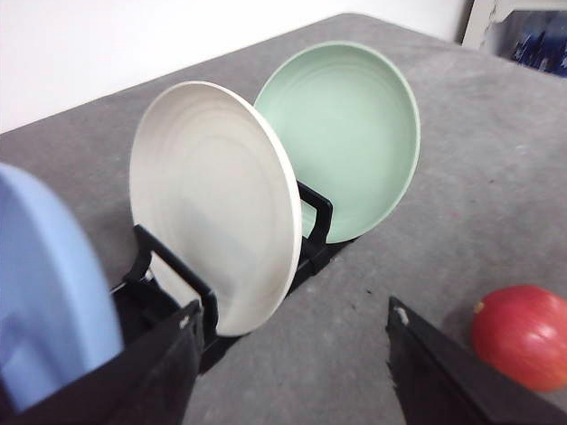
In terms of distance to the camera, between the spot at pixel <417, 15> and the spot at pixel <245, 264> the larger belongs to the spot at pixel <417, 15>.
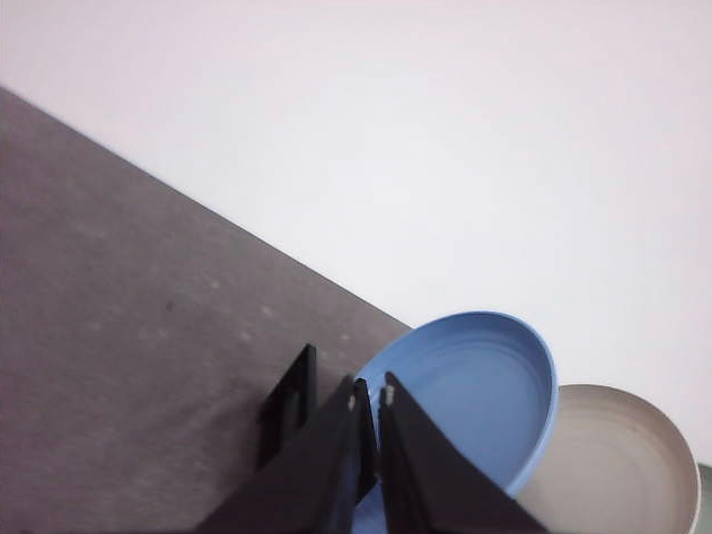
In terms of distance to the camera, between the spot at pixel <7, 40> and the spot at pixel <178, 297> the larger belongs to the spot at pixel <7, 40>.
